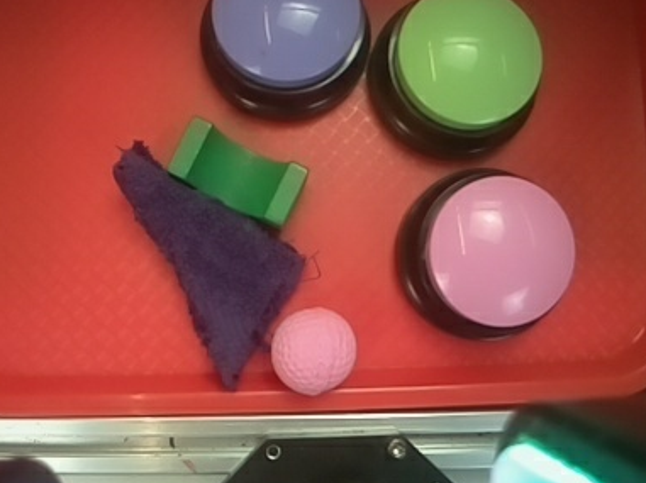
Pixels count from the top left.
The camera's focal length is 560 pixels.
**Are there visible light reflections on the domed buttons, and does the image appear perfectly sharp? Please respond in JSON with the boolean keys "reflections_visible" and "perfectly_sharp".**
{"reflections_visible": true, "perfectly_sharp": false}

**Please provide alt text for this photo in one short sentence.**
A red tray holds three domed buttons, a ball, a green block and a piece of dark purple cloth.

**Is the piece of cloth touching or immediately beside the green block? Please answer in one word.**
Yes

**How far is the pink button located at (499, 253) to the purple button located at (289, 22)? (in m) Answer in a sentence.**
Between the pink button located at (499, 253) and the purple button located at (289, 22), the distance is 0.15 m.

